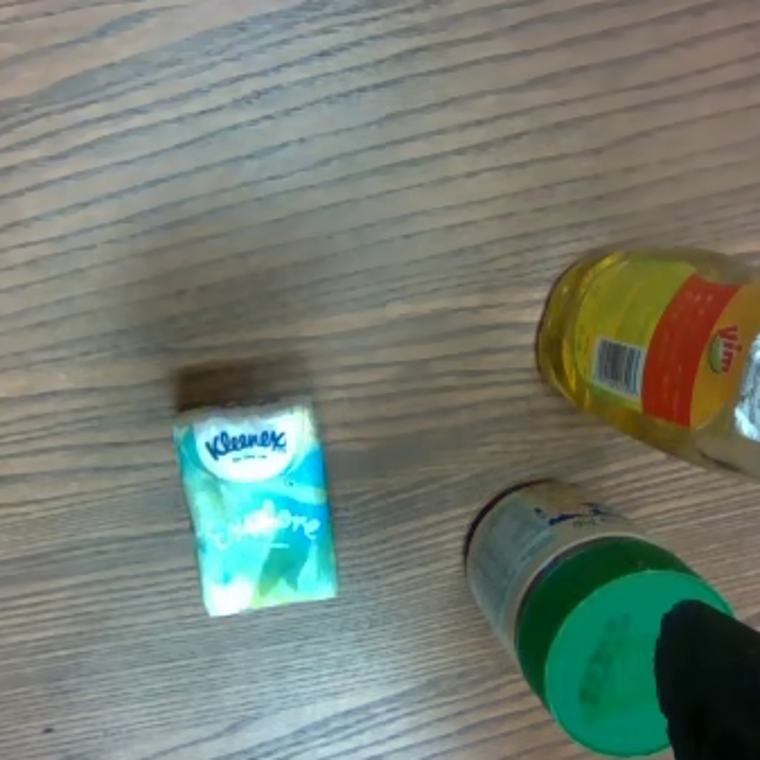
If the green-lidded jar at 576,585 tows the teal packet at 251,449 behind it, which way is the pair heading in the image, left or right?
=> right
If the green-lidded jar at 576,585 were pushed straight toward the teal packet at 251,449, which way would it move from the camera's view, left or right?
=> left
